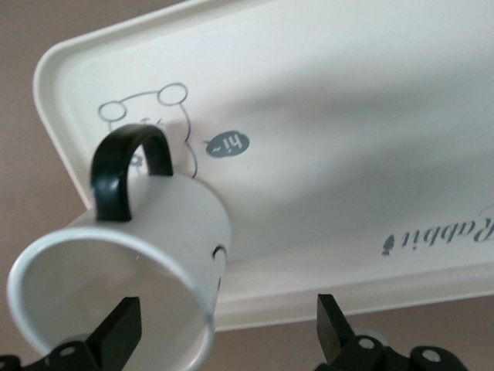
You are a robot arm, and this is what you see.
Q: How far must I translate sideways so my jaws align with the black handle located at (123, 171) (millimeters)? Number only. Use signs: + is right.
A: -42
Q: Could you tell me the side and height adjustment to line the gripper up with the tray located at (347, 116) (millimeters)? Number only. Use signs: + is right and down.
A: [68, -104]
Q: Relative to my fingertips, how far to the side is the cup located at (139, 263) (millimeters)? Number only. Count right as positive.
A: -70
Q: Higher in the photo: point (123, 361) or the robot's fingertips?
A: the robot's fingertips
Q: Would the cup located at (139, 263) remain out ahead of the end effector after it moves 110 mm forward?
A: no
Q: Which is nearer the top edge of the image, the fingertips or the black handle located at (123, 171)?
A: the black handle located at (123, 171)
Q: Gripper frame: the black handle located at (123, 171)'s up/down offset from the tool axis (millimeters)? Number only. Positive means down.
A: -72
